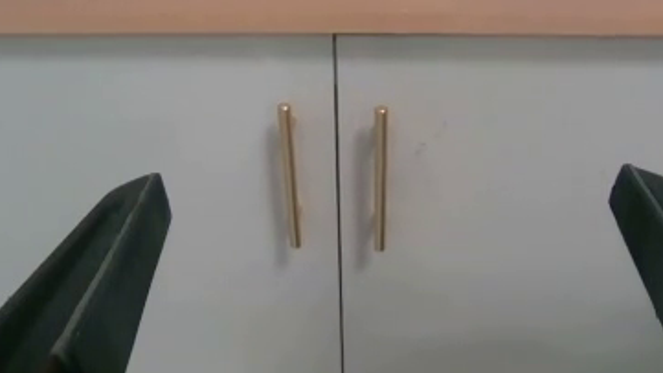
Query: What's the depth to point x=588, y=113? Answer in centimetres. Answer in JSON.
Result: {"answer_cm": 51}
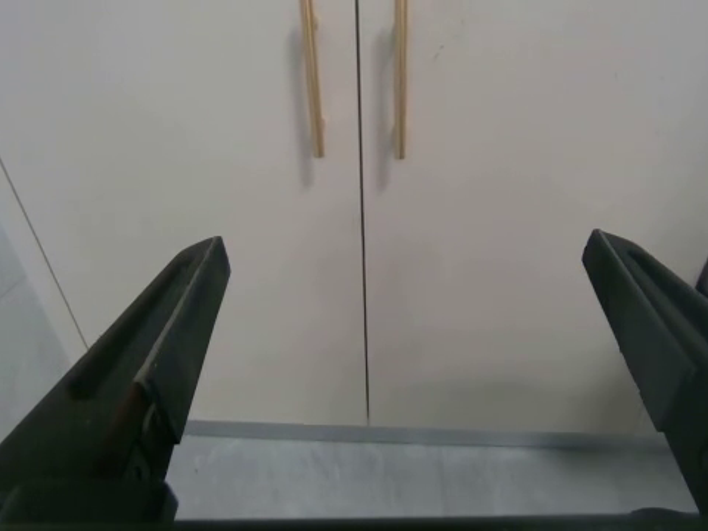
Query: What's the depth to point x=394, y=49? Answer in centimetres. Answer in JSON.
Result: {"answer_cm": 45}
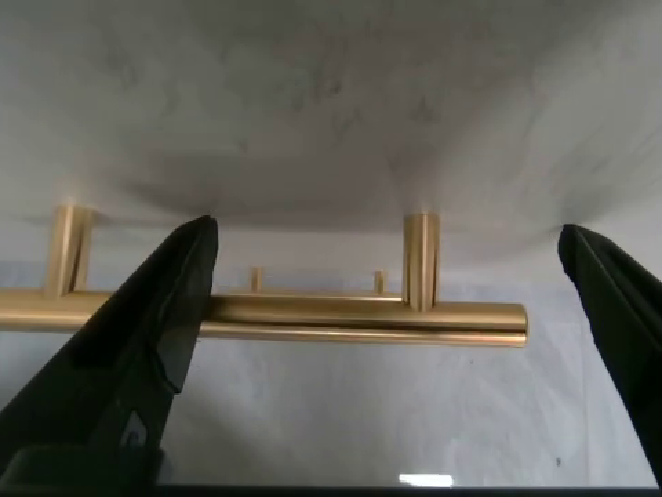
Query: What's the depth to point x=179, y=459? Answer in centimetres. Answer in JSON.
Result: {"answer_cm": 54}
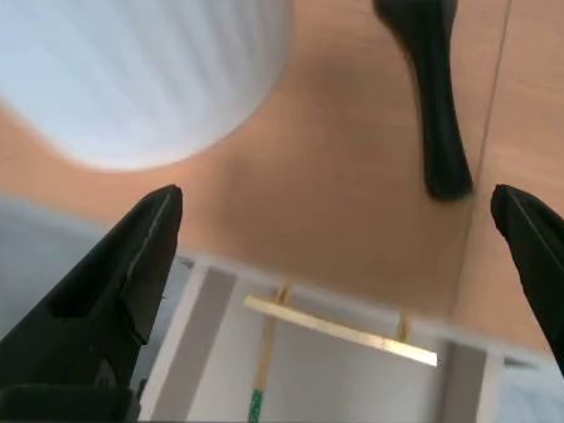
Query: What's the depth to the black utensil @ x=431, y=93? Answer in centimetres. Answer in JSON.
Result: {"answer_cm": 21}
